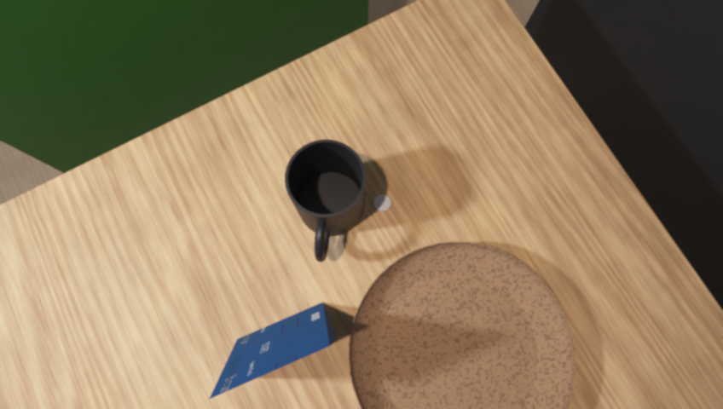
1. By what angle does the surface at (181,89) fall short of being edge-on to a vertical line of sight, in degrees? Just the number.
0
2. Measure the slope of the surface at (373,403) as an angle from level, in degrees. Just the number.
33
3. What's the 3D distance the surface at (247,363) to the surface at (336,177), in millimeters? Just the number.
238
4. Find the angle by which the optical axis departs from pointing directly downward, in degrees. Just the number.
13
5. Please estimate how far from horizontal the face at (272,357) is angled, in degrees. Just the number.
74
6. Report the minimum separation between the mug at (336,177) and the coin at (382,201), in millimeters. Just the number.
10
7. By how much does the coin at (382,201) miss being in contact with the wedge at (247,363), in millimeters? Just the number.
122
